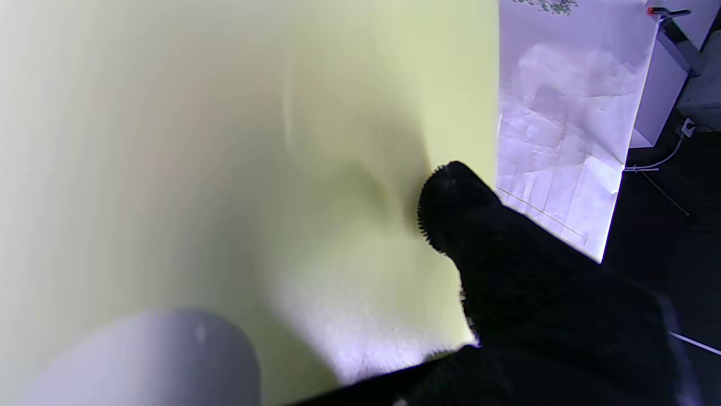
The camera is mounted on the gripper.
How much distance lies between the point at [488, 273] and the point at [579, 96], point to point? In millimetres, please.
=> Approximately 992 millimetres.
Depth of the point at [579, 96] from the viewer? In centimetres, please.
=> 81 centimetres or so.
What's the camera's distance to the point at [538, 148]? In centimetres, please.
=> The camera is 72 centimetres from the point at [538, 148].
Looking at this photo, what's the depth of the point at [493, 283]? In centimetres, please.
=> The point at [493, 283] sits about 6 centimetres away.
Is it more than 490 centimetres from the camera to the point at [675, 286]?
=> no
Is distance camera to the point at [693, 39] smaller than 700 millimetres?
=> no
